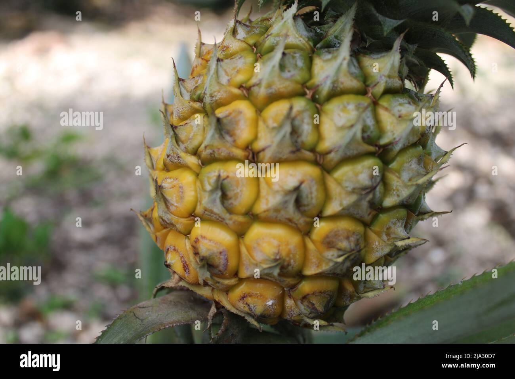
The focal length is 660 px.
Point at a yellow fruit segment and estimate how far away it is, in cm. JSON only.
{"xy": [275, 248], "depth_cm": 26.2}
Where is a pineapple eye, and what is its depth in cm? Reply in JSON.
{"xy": [216, 248], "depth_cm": 26.6}
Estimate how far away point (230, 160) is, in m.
0.269
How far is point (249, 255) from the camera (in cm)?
26.5
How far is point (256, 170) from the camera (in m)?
0.266
